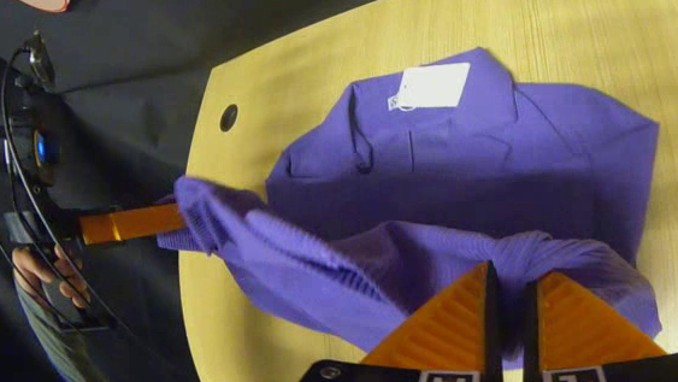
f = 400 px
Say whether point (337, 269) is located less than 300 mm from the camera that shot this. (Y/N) Y
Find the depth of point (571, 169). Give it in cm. 27.4 cm
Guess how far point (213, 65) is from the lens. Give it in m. 0.738 m
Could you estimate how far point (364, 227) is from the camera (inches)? 15.9 in
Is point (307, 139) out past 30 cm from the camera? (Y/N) Y
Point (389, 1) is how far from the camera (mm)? 481 mm
